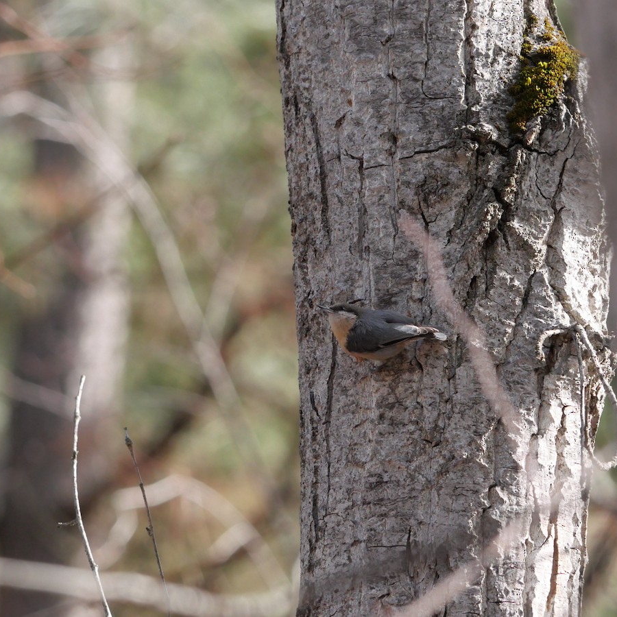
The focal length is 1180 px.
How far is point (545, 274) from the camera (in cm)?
108.5
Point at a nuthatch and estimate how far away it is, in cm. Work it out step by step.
Location: (376, 330)
Opposite edges: (328, 321), (446, 339)
Span in the image = √((446 - 328)² + (339 - 321)²) = 119 px
True span ≈ 10.7 cm
Depth = focal length × true span / span in the image = 1180 × 10.7 / 119 = 106.1 cm
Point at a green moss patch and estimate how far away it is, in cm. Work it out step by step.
Location: (541, 73)
Opposite edges: (521, 131), (554, 28)
Span in the image = √((554 - 521)² + (131 - 28)²) = 108 px
True span ≈ 10.2 cm
Depth = focal length × true span / span in the image = 1180 × 10.2 / 108 = 111.4 cm
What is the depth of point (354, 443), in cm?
107.4
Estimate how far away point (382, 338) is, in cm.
103.8
